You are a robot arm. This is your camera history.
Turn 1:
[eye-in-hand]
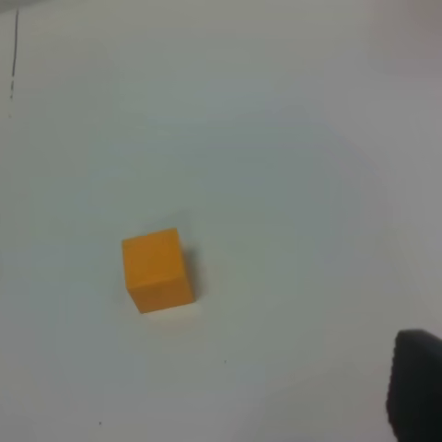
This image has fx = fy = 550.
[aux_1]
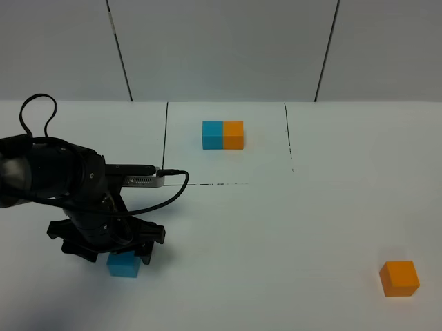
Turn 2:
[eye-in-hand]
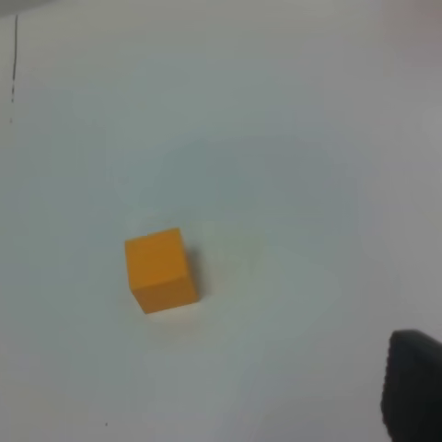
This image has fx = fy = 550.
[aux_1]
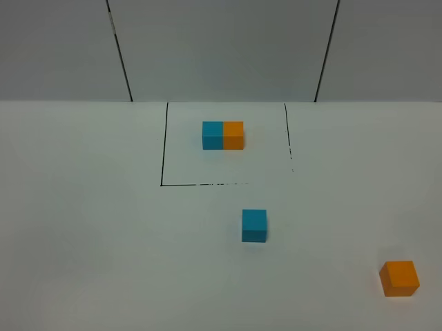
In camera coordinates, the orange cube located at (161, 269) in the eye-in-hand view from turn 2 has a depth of 0.323 m.
